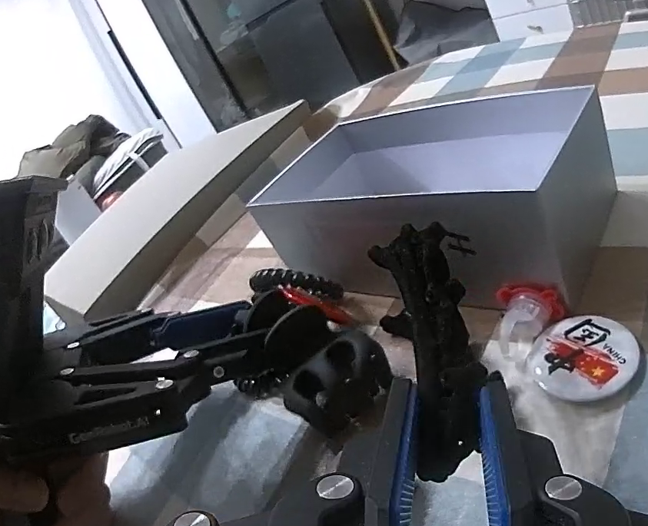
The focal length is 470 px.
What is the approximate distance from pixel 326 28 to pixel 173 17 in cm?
120.3

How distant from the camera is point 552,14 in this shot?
4.670 ft

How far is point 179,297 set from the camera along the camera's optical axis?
15.96 inches

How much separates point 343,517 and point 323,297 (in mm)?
187

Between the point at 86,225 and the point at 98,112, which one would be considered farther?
the point at 98,112

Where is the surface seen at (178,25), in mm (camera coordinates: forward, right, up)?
(2589, -981, 1428)

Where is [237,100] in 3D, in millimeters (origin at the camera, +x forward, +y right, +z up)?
(2811, -574, 989)

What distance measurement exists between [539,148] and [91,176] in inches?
75.48

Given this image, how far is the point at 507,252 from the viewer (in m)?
0.180

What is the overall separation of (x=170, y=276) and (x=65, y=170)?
5.536 ft

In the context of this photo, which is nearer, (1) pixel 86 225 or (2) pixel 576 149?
(2) pixel 576 149

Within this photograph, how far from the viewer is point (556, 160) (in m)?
0.159

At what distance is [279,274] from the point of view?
268 millimetres

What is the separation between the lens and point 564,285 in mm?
172

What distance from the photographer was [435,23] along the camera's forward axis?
6.454 feet

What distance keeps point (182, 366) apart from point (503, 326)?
13.1cm

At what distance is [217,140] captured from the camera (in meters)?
0.675

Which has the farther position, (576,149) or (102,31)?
(102,31)

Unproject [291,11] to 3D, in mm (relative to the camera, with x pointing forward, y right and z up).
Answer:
(2020, -215, 1173)

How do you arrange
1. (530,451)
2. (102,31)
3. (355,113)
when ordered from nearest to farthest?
(530,451) < (355,113) < (102,31)

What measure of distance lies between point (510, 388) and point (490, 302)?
4.8 centimetres

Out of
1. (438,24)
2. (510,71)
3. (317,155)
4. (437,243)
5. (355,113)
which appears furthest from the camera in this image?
(438,24)

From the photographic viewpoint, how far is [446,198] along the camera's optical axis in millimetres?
181
